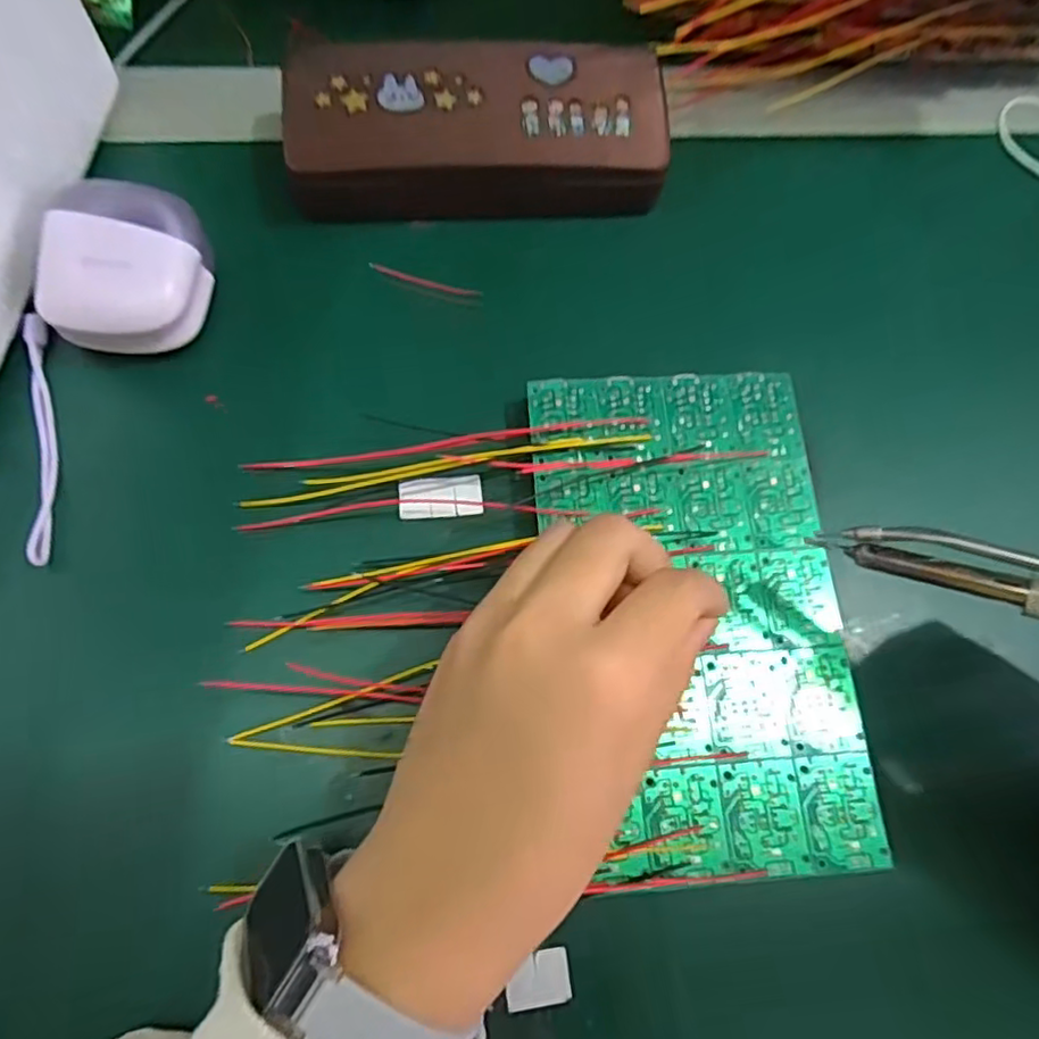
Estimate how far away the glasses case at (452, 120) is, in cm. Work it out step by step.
Endpoints: (281, 129), (669, 129)
True span ≈ 15.9 cm
Span in the image = 669 − 281 = 388 px
Focal length ≈ 700 px
Depth = focal length × true span / span in the image = 700 × 15.9 / 388 = 28.7 cm
